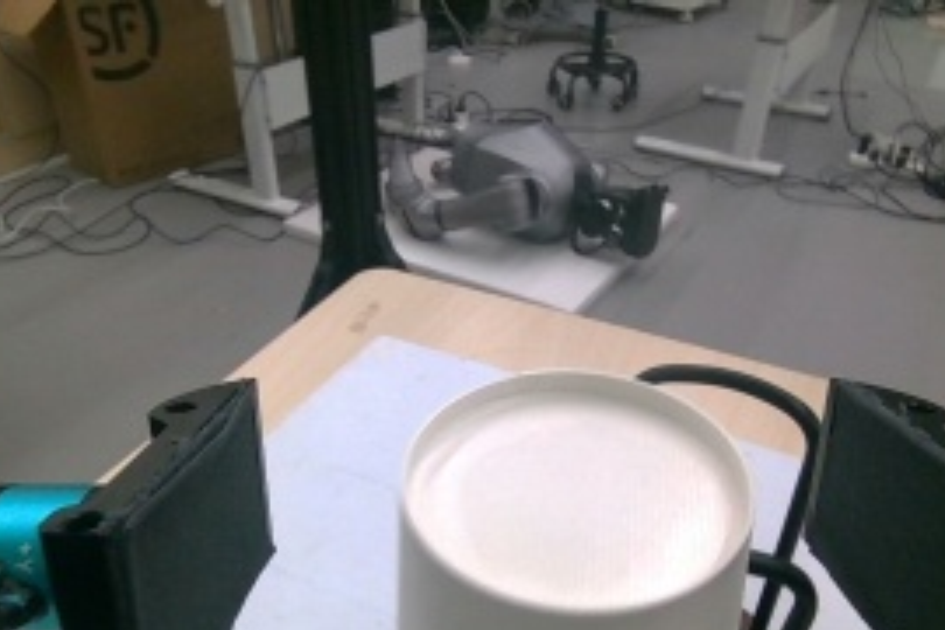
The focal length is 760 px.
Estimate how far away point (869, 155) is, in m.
2.480
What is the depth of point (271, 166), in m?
2.070
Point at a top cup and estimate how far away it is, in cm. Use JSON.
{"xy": [575, 593], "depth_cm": 11.2}
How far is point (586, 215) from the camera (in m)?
1.862
